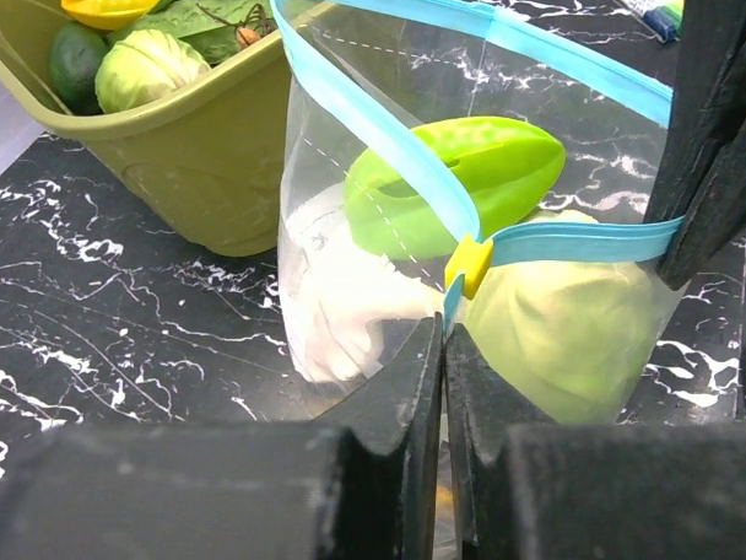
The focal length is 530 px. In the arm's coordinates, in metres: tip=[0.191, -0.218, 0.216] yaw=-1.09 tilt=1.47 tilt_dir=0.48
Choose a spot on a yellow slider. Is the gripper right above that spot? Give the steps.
Yellow slider: at (469, 263)
Spot straight below the gripper: (443, 337)
Offset right in the image ~ 0.009 m
Offset up in the image ~ 0.008 m
Image right, in the arm's axes = (cos(yaw), sin(yaw)) = (cos(-1.09), sin(-1.09)) = (0.462, -0.887)
Image up, in the arm's axes = (-sin(yaw), cos(yaw)) = (0.887, 0.462)
Move = offset right * image right + offset up * image up = 0.009 * (0.462, -0.887) + 0.008 * (0.887, 0.462) = (0.011, -0.004) m
New position = tip + move = (0.191, -0.218) + (0.011, -0.004) = (0.202, -0.222) m
Distance to move = sqrt(0.011**2 + (-0.004)**2) = 0.012 m
Lined up (within 0.02 m)? 0.012 < 0.02, so yes
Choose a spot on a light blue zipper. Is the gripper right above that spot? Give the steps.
Light blue zipper: at (357, 106)
Spot straight below the gripper: (443, 337)
Offset right in the image ~ -0.024 m
Offset up in the image ~ 0.063 m
Image right, in the arm's axes = (cos(yaw), sin(yaw)) = (cos(-1.09), sin(-1.09)) = (0.462, -0.887)
Image up, in the arm's axes = (-sin(yaw), cos(yaw)) = (0.887, 0.462)
Move = offset right * image right + offset up * image up = -0.024 * (0.462, -0.887) + 0.063 * (0.887, 0.462) = (0.045, 0.050) m
New position = tip + move = (0.191, -0.218) + (0.045, 0.050) = (0.236, -0.168) m
Distance to move = sqrt(0.045**2 + 0.050**2) = 0.067 m
Lined up (within 0.02 m)? 0.067 >= 0.02, so no
